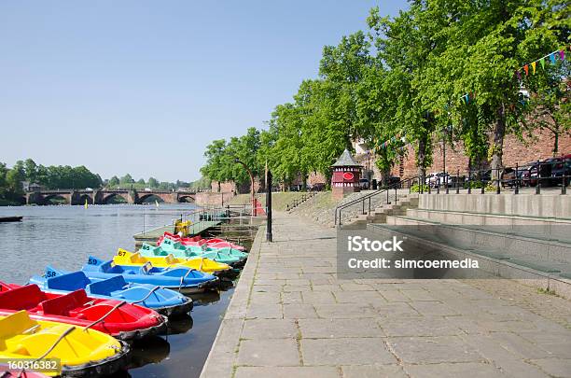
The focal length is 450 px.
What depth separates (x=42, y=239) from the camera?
122 feet

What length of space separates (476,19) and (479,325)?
16.7 m

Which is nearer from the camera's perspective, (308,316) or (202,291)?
(308,316)

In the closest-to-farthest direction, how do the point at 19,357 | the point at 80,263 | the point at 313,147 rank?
the point at 19,357 < the point at 80,263 < the point at 313,147

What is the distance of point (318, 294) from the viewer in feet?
27.1

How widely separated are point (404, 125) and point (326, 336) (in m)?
22.4

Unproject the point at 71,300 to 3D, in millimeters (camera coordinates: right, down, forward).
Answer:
(-3954, 2050, 8305)

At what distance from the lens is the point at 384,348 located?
5.12m

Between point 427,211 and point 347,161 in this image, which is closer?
point 427,211

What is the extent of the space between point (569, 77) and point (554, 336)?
25.8m

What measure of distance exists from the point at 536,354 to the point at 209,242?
17980 millimetres

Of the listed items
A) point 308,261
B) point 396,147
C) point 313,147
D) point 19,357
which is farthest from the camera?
point 313,147

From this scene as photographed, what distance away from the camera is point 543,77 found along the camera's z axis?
1802 centimetres

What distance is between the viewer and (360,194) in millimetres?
29625

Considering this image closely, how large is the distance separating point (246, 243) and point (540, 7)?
1961 centimetres

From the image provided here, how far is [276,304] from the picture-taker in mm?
7469

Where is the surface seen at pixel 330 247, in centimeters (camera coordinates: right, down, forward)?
(159, 207, 1584)

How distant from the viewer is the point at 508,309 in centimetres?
686

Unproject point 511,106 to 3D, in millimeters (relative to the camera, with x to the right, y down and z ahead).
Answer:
(9543, -3463, 18969)

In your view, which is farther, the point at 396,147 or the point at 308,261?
the point at 396,147

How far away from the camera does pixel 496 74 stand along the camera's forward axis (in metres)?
17.0

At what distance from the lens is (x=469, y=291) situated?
834 centimetres

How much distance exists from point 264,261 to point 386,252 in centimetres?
401
